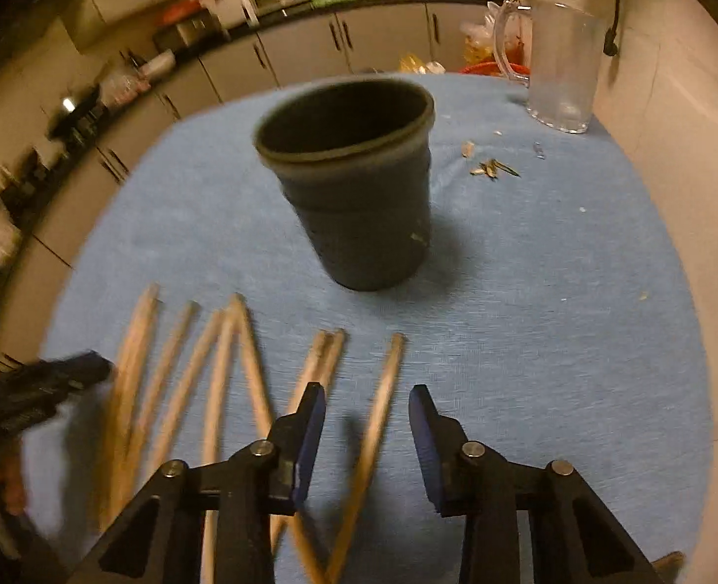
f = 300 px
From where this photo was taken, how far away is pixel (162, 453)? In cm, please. 14.7 cm
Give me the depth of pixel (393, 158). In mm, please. 101 mm
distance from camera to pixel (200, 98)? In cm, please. 109.1 cm
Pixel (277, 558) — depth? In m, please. 0.109 m
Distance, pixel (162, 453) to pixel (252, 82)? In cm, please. 158.4 cm
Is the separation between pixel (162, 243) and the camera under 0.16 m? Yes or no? no
